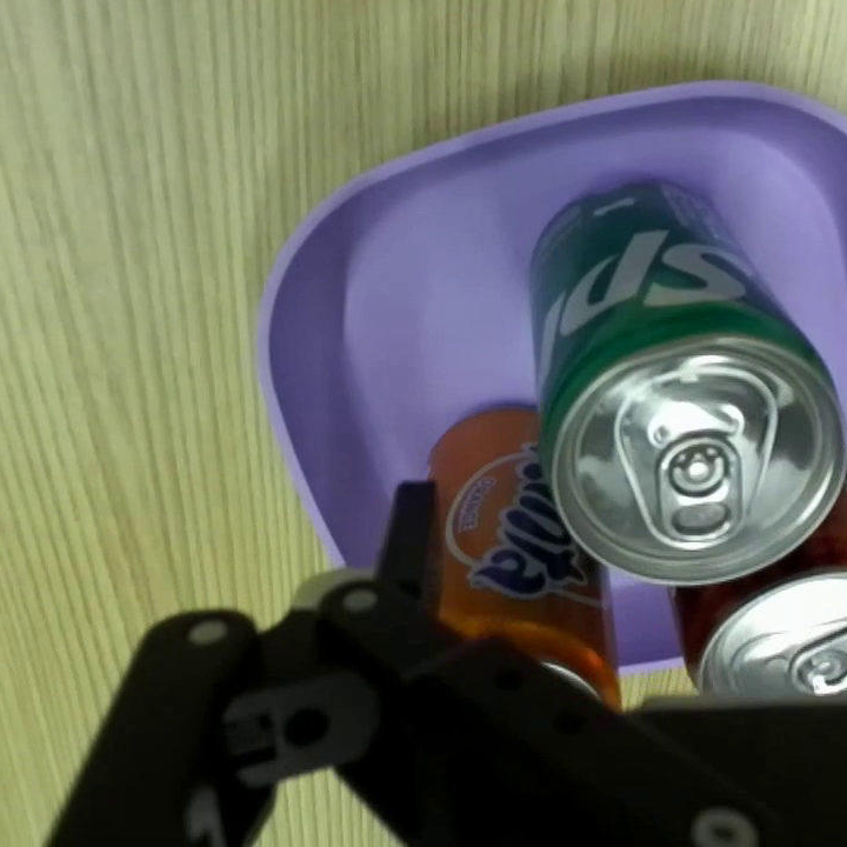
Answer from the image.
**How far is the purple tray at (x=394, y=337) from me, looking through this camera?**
~26.2 centimetres

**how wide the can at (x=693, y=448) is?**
~4.8 centimetres

